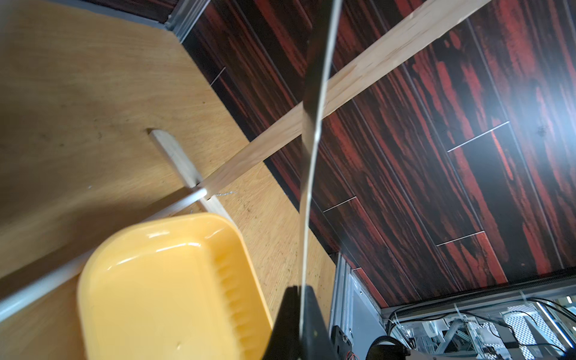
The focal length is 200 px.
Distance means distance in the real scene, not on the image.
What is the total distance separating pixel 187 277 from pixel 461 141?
1.809 ft

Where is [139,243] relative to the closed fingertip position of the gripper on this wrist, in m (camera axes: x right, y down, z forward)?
(-0.159, 0.008, 0.110)

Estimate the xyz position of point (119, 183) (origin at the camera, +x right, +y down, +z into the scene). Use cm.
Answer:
(-21.5, 0.1, 24.7)

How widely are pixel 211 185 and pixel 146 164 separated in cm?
8.9

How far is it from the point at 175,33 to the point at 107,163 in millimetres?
374

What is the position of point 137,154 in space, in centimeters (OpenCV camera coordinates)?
(-21.8, -3.7, 27.8)

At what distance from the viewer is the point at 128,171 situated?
0.855ft

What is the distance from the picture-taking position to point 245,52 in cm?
47.0

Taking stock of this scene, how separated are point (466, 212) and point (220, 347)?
1.864 feet

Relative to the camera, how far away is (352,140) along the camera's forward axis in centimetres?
48.3

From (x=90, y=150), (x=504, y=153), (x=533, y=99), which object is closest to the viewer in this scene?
(x=90, y=150)

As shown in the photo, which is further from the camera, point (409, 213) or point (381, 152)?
point (409, 213)

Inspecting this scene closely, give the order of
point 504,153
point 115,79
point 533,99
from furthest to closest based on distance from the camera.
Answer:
1. point 504,153
2. point 533,99
3. point 115,79

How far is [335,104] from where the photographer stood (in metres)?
0.205

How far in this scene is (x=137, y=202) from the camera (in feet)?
0.831

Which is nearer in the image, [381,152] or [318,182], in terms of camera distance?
[381,152]

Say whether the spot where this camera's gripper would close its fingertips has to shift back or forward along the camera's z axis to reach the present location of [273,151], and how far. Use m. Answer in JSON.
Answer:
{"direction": "forward", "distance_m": 0.155}

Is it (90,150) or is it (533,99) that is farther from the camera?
(533,99)

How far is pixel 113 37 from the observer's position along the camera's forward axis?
1.069 ft

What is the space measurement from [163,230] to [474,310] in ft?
2.557

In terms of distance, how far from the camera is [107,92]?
0.923 feet

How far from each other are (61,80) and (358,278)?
76.4cm

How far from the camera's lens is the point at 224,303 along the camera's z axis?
28.0 centimetres

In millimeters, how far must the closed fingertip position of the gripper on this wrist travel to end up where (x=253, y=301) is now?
205

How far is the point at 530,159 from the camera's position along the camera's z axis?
40.6 centimetres

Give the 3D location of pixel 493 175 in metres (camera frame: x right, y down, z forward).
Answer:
(0.428, -0.015, 0.435)

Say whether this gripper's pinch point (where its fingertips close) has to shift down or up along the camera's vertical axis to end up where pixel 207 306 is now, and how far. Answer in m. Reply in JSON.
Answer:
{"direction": "down", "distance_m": 0.102}
